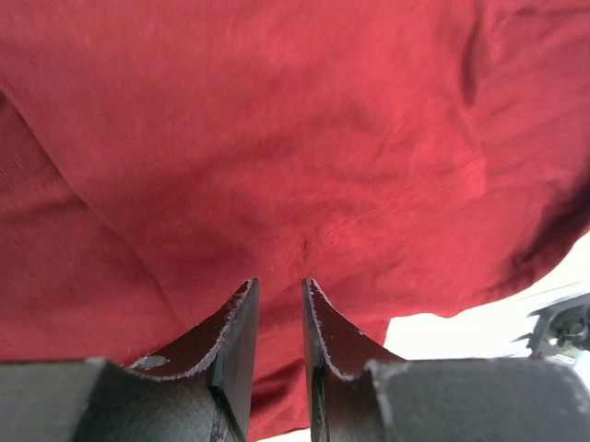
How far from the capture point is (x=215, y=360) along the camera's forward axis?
0.240 feet

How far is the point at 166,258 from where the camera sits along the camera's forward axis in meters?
0.154

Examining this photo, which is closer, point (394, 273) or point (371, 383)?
point (371, 383)

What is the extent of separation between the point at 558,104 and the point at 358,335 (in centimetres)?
23.1

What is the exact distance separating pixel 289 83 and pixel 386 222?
9.2cm

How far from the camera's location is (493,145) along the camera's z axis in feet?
0.716

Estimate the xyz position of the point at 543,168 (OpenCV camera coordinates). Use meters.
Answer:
(0.173, -0.040, 0.253)

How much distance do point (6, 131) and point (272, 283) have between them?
0.400 feet

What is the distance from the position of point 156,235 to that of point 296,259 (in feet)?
0.227

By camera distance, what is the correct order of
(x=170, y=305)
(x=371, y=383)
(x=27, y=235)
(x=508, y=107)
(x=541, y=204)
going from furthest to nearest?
(x=541, y=204), (x=508, y=107), (x=170, y=305), (x=27, y=235), (x=371, y=383)

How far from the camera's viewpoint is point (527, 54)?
198mm

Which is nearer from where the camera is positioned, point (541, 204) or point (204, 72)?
point (204, 72)

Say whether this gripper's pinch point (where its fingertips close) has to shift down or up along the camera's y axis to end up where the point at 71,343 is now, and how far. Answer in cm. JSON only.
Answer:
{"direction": "down", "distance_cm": 2.6}

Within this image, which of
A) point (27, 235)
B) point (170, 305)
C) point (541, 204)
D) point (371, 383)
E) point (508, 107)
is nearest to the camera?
point (371, 383)

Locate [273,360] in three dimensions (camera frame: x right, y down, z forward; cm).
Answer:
(-1.6, 7.8, 20.5)

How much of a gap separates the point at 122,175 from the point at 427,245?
0.584 feet

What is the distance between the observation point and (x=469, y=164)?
0.645 ft

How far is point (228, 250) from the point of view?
0.165m

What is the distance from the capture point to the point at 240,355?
102 millimetres

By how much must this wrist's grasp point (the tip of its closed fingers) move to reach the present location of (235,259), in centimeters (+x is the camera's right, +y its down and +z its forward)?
(-2.2, -0.8, 2.0)

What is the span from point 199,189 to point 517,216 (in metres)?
0.234

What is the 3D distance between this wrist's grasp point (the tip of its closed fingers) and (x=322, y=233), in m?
0.046

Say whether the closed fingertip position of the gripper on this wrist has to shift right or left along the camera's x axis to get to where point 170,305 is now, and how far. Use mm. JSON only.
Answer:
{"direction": "left", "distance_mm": 51}

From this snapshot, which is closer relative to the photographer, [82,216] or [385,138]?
[82,216]

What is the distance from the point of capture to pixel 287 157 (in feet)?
0.528

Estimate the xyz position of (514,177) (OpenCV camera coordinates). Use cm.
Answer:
(14.5, -3.2, 24.2)

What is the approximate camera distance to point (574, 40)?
20.6cm
